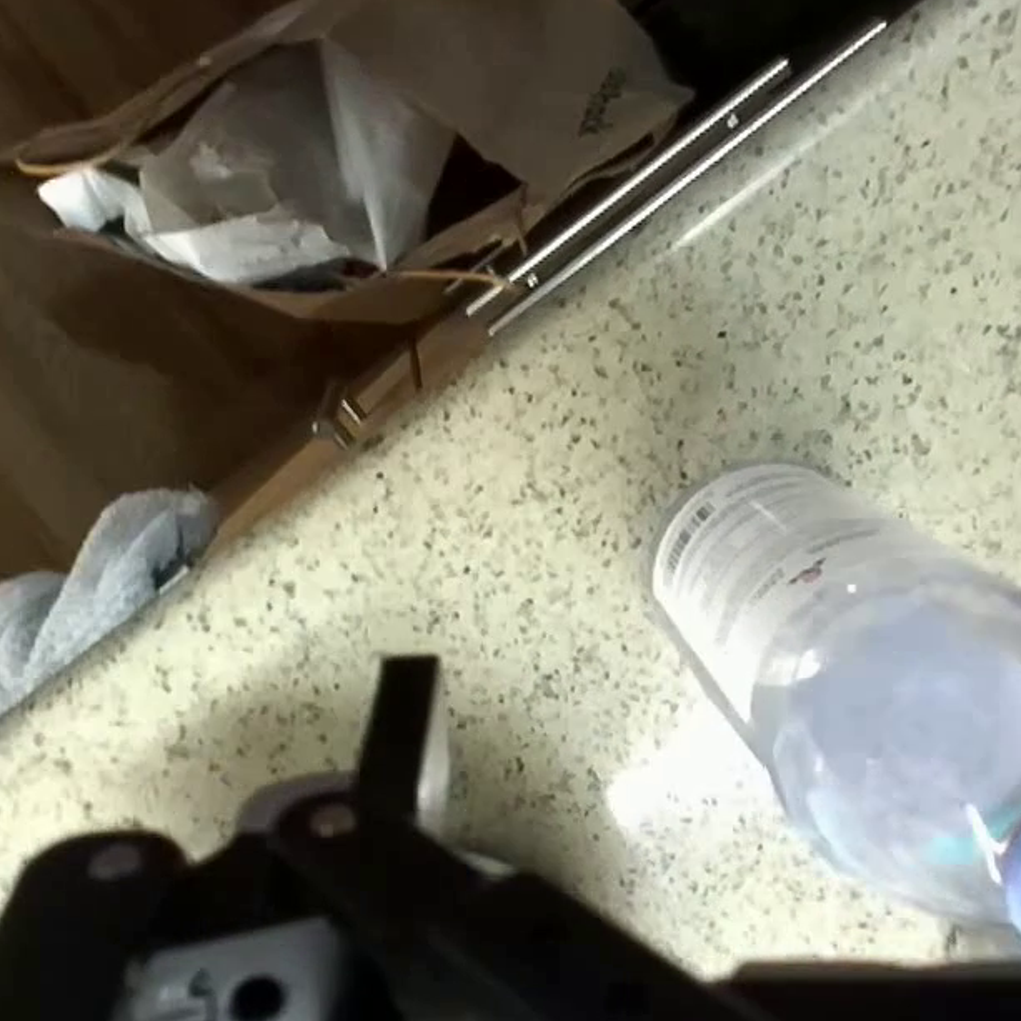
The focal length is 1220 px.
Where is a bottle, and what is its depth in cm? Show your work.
Position in the image: (898, 678)
Edge pixels: (850, 873), (1016, 588)
Span in the image = sqrt((1016 - 850)^2 + (873 - 588)^2) = 330 px
True span: about 7.6 cm
Distance = focal length * true span / span in the image = 1220 * 7.6 / 330 = 28.1 cm
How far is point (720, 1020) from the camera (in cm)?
8.2
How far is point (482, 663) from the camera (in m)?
0.456
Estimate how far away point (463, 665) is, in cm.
45.5
